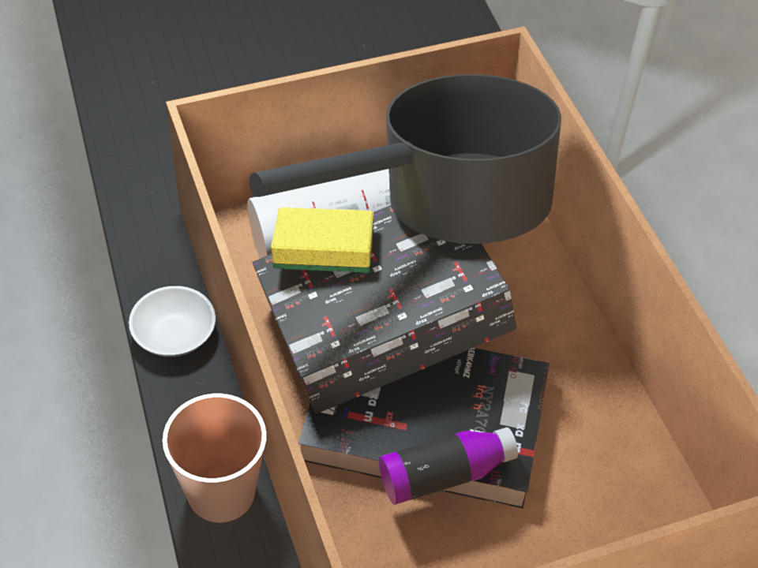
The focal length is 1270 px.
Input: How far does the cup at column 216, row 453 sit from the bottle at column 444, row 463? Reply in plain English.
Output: Straight-line distance, the bottle at column 444, row 463 to the cup at column 216, row 453: 22 centimeters.
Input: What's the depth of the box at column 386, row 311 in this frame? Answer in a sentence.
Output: Looking through the camera, the box at column 386, row 311 is about 121 centimeters away.
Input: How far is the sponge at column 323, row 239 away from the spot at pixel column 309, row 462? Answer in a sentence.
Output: From the sponge at column 323, row 239 to the spot at pixel column 309, row 462 it is 22 centimeters.
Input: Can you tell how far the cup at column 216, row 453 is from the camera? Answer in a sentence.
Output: The image puts the cup at column 216, row 453 at a depth of 121 centimeters.
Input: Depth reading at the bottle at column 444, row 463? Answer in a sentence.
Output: The range from the camera to the bottle at column 444, row 463 is 115 centimeters.
